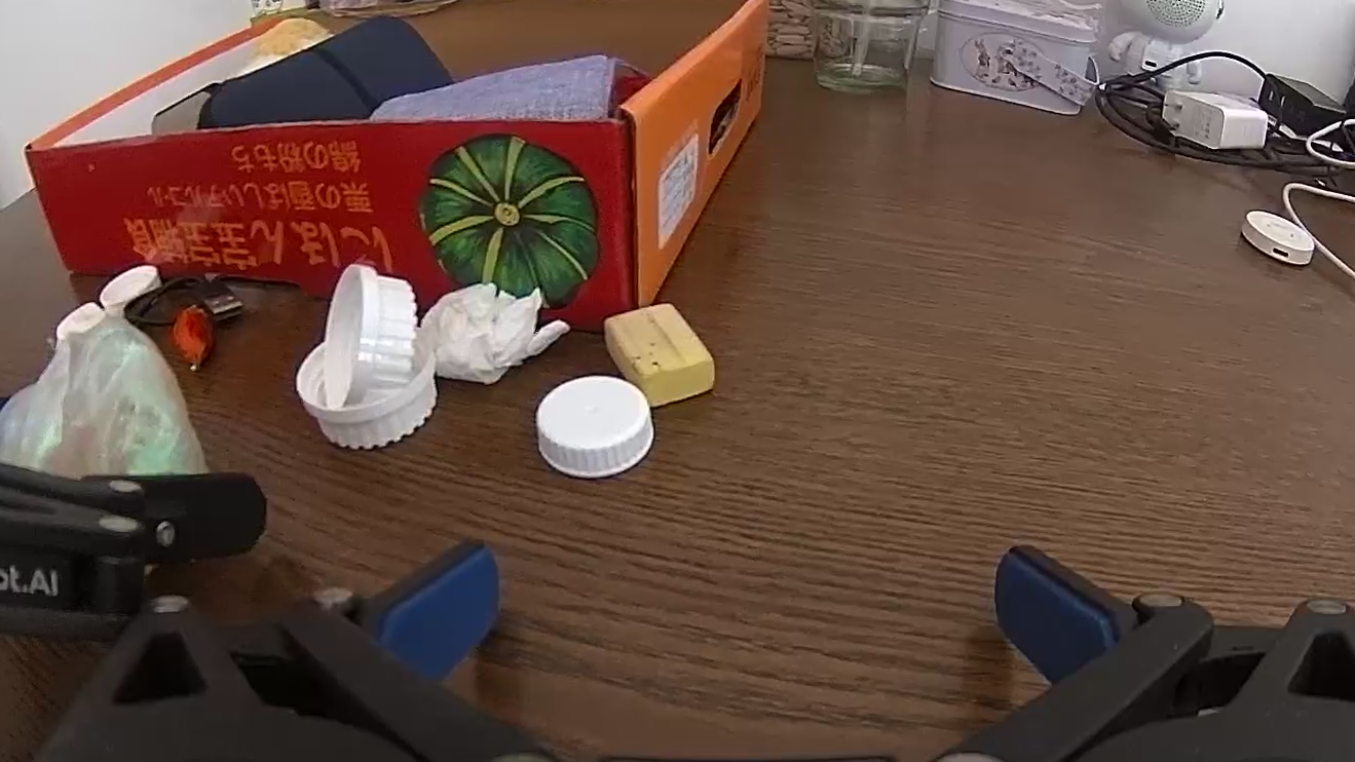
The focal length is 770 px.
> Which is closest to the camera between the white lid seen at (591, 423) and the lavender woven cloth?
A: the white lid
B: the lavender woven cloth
A: the white lid
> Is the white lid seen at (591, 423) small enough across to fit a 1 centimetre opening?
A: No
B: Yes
A: No
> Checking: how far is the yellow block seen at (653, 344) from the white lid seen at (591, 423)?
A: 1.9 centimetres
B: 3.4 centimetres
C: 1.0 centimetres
B: 3.4 centimetres
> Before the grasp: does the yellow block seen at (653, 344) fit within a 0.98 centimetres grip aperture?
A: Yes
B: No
B: No
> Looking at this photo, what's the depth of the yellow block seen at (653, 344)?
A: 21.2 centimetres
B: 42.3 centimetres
A: 21.2 centimetres
